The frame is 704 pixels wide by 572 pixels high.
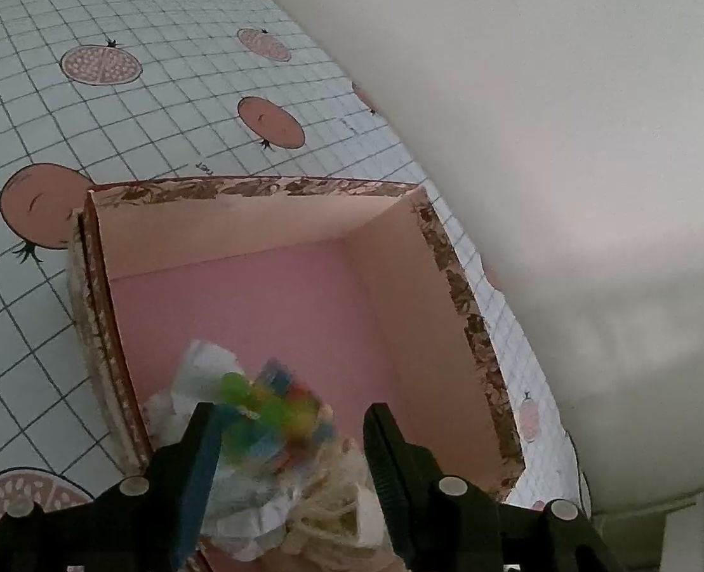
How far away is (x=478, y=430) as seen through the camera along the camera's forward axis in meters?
0.275

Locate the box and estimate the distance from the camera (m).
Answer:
(457, 290), 0.277 m

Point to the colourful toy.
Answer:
[273,417]

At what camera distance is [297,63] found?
0.413m

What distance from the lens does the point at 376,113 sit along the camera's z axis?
1.585 ft

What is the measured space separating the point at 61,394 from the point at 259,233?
0.149 metres

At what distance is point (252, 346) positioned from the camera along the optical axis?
23.5 centimetres

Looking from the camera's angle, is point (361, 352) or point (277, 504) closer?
point (277, 504)

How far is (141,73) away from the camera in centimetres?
25.6

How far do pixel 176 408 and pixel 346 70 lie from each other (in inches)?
21.43

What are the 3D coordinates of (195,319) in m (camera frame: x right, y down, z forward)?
(-0.092, 0.019, 0.215)

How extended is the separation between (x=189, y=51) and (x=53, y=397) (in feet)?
1.067

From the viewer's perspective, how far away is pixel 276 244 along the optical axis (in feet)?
0.884

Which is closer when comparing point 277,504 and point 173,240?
point 277,504

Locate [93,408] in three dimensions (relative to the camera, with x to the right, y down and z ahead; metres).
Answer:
(-0.128, 0.061, 0.158)

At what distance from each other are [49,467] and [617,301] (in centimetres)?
66.2

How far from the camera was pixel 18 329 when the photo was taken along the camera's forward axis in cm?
14.2

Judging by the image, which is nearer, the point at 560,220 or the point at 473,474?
the point at 473,474

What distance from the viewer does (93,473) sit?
144mm
